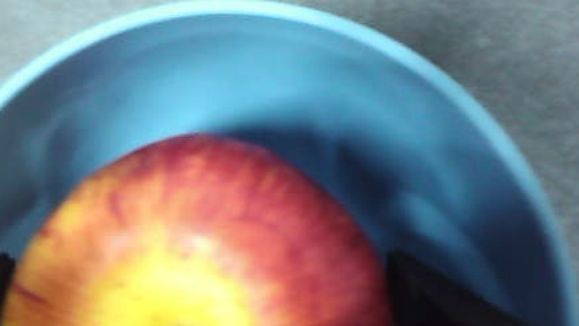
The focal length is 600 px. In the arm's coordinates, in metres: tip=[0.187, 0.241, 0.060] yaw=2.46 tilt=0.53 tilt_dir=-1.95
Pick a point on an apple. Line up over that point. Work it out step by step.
Apple: at (197, 297)
Spot straight below the gripper: (205, 272)
Gap right in the picture ≈ 0.002 m
Gap up in the picture ≈ -0.001 m
Picture right, in the arm's axes = (cos(yaw), sin(yaw)) = (cos(2.46), sin(2.46)) = (-0.777, 0.630)
Picture up, in the arm's axes = (-sin(yaw), cos(yaw)) = (-0.630, -0.777)
Move = gap right * picture right + gap up * picture up = 0.002 * (-0.777, 0.630) + (-0.001) * (-0.630, -0.777) = (-0.001, 0.002) m
Target = tip + move = (0.187, 0.241) + (-0.001, 0.002) = (0.186, 0.243) m
Length of the move = sqrt((-0.001)^2 + 0.002^2) = 0.002 m
Lined up before the move (within 0.02 m)? 0.002 < 0.02, so yes
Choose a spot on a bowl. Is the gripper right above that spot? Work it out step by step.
Bowl: at (204, 62)
Spot straight below the gripper: (205, 272)
Gap right in the picture ≈ -0.001 m
Gap up in the picture ≈ 0.044 m
Picture right, in the arm's axes = (cos(yaw), sin(yaw)) = (cos(2.46), sin(2.46)) = (-0.777, 0.630)
Picture up, in the arm's axes = (-sin(yaw), cos(yaw)) = (-0.630, -0.777)
Move = gap right * picture right + gap up * picture up = -0.001 * (-0.777, 0.630) + 0.044 * (-0.630, -0.777) = (-0.027, -0.035) m
Target = tip + move = (0.187, 0.241) + (-0.027, -0.035) = (0.160, 0.206) m
Length of the move = sqrt((-0.027)^2 + (-0.035)^2) = 0.044 m
Lined up (within 0.02 m)? 0.044 >= 0.02, so no
